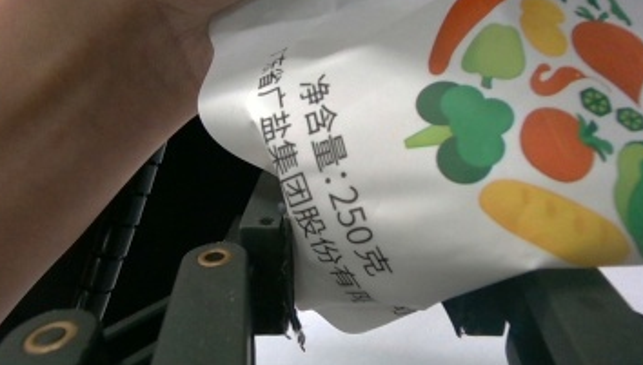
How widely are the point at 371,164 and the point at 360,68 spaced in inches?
0.71

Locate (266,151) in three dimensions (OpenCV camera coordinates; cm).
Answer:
(-1.1, -0.6, 7.9)

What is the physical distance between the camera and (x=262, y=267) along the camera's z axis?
7.9 centimetres

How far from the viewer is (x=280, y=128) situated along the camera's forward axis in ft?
0.250

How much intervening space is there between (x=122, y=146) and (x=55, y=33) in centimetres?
4.2

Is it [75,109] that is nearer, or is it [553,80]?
[553,80]

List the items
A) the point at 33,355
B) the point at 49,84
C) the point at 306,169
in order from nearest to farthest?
the point at 33,355 < the point at 306,169 < the point at 49,84

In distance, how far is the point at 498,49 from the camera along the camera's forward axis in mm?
66

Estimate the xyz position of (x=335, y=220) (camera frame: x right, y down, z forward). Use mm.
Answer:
(3, 7, 74)

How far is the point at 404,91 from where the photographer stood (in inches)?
2.72

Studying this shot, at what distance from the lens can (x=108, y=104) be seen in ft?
0.451

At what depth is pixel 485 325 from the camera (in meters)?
0.079

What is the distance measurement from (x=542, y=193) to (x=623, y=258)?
0.66 inches

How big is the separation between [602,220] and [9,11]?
0.169 metres

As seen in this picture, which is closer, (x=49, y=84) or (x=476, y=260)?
(x=476, y=260)

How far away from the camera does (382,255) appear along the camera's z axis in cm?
7.2

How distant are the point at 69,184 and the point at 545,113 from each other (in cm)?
15.2

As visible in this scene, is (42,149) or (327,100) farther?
(42,149)

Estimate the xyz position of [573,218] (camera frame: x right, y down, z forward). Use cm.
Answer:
(3.9, 0.6, 6.1)

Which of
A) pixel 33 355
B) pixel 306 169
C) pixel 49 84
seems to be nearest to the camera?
pixel 33 355

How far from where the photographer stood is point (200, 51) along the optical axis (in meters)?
0.134

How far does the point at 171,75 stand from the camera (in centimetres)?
14.0

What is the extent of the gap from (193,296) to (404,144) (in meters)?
0.042
